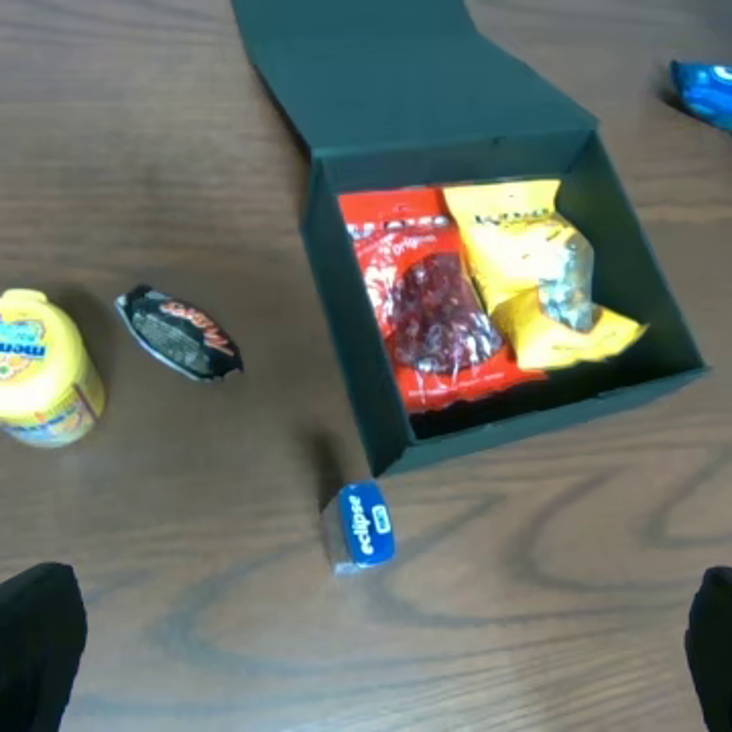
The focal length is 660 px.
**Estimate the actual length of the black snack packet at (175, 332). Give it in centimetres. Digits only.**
8

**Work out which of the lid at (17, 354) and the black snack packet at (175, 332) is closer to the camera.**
lid

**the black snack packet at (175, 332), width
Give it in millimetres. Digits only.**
37

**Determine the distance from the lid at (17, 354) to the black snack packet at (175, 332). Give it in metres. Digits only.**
0.11

